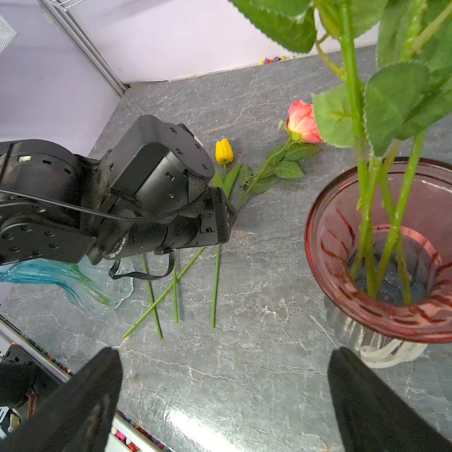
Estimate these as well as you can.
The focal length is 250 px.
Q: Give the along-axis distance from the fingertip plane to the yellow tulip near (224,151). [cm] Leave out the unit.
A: 42.2
